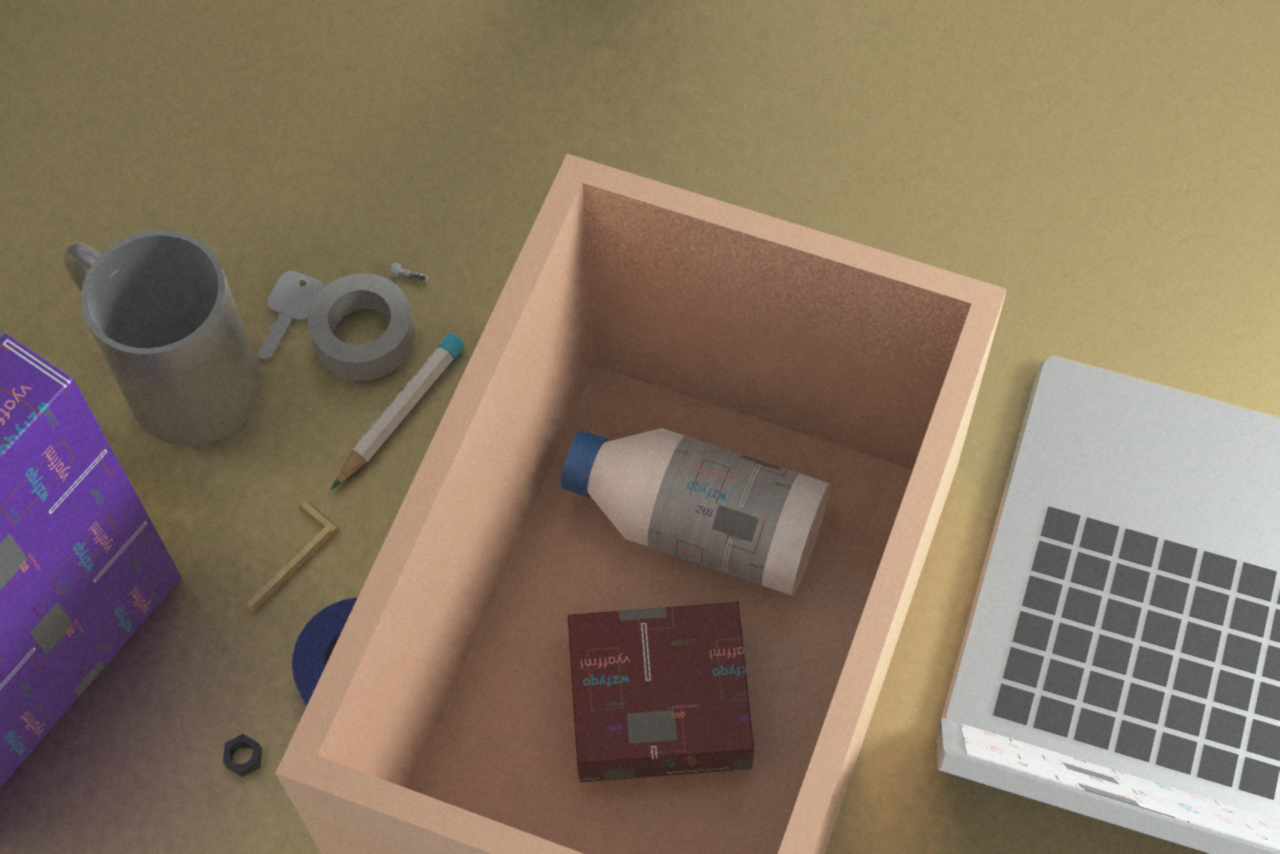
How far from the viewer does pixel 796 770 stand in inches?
37.58

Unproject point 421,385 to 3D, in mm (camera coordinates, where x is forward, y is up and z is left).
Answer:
(1041, 21, 110)

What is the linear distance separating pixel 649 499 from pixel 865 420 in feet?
0.379

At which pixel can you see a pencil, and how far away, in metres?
(401,406), 1.035 metres

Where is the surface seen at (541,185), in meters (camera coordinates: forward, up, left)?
(1.105, 0.129, 0.053)

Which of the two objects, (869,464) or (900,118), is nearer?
(869,464)

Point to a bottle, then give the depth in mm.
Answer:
[702,503], 958 mm

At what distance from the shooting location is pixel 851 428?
1.009 meters

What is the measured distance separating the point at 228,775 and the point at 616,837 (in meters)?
0.183

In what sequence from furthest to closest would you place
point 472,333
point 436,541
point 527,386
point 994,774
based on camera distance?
point 472,333 > point 527,386 > point 436,541 > point 994,774

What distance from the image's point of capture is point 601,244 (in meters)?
0.943

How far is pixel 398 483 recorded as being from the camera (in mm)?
1027

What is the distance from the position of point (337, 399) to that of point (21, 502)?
235 millimetres

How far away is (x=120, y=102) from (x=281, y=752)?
388 mm

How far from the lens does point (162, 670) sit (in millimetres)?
984

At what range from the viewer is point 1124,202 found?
3.593ft

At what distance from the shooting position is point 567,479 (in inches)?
38.79

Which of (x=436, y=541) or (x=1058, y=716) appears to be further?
(x=1058, y=716)

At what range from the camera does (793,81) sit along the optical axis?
3.719ft
